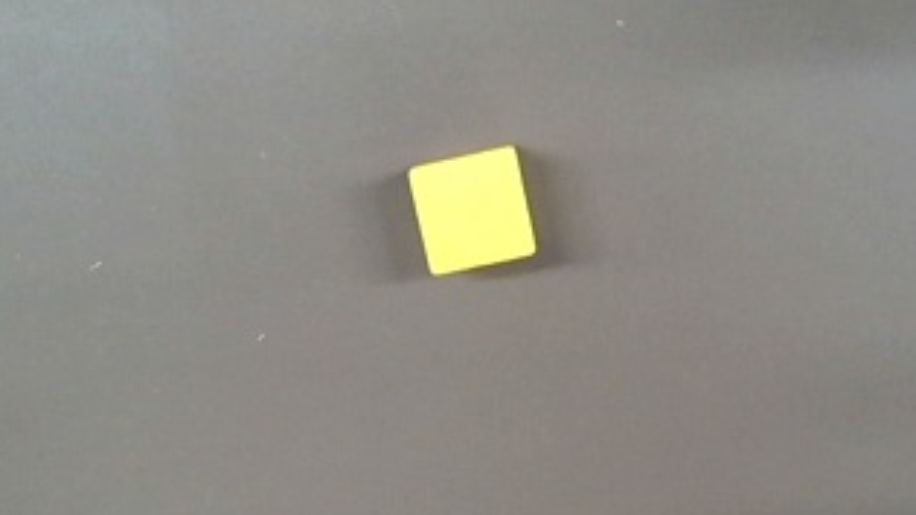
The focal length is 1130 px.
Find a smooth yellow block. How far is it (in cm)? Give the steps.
Location: (469, 196)
Opposite edges: (461, 155), (483, 266)
Apparent size = sqrt((483 - 461)^2 + (266 - 155)^2) = 113 px
Real size: about 5.0 cm
Depth = focal length * real size / apparent size = 1130 * 5.0 / 113 = 50.0 cm
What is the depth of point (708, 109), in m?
0.54
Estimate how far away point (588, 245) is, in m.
0.56
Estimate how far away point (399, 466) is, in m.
0.59
